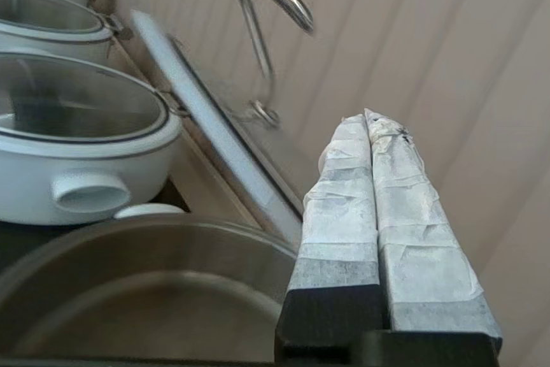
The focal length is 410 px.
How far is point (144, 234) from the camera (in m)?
0.426
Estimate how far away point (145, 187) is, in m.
0.580
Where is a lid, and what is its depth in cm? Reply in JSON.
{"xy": [46, 99], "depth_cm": 65.5}
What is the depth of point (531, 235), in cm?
35.8
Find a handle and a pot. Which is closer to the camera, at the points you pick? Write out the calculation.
Handle: at (88, 191), depth ≈ 49.8 cm
Pot: at (156, 287), depth ≈ 44.5 cm
Compare the depths: 44.5 < 49.8
Closer to the camera: pot
